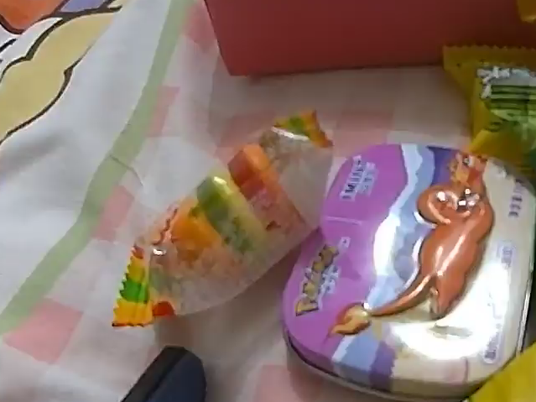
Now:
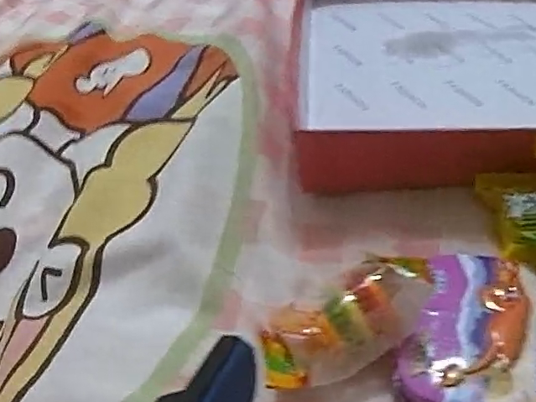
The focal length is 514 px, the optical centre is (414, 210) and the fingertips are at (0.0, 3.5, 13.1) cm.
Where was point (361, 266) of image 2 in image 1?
[255, 139]
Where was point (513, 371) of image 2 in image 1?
[451, 317]
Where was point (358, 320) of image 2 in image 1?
[240, 209]
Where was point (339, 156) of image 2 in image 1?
[259, 17]
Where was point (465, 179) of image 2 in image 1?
[432, 55]
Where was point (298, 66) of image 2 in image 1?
out of view
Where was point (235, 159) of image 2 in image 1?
[155, 42]
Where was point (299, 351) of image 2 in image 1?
[159, 267]
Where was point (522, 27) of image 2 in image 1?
out of view
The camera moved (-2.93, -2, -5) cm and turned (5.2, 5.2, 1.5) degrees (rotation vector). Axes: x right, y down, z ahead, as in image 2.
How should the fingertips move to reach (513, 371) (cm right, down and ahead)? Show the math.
Match in image 1: (451, 317)
Lens distortion: small
Corrected for the turn = (451, 317) rotated by (-5.2, -5.2, -1.5) degrees = (408, 366)
Disparity in x = 408 - 513 = -105 px
Pixels from centre = 408 - 414 = -6 px
Depth = (focal length * move right - pixels from centre * move ahead) / disparity = (514 * (-2.93) - (-6) * (-5)) / (-105) = (-1506.02 - 30) / (-105) = -1536.02 / (-105) = 14.6 cm
Right of the camera ≈ 3.0 cm
Down from the camera ≈ 4.8 cm
From the fingertips = (right, down, depth) - fingertips = (3.0, 4.8, 14.6) - (0.0, 3.5, 13.1) = (3.0, 1.3, 1.5) cm
Would the fingertips close on that exact spot? maybe
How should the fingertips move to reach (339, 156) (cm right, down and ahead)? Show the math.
Match in image 1: (259, 17)
Lens distortion: significant, but it mostly cancels in the depth
Corrected for the turn = (259, 17) rotated by (-5.2, -5.2, -1.5) degrees = (207, 68)
Disparity in x = 207 - 339 = -132 px
Pixels from centre = 207 - 414 = -207 px
Depth = (focal length * move right - pixels from centre * move ahead) / disparity = (514 * (-2.93) - (-207) * (-5)) / (-132) = (-1506.02 - 1035) / (-132) = -2541.02 / (-132) = 19.3 cm
Right of the camera = (x - centre x) * depth / focal length = (339 - 414) * 19.3 / 514 = -2.8 cm
Down from the camera = (y - centre y) * depth / focal length = (156 - 210) * 19.3 / 514 = -2.0 cm
From the fingertips = (right, down, depth) - fingertips = (-2.8, -2.0, 19.3) - (0.0, 3.5, 13.1) = (-2.8, -5.5, 6.2) cm
Would the fingertips close on that exact spot? no
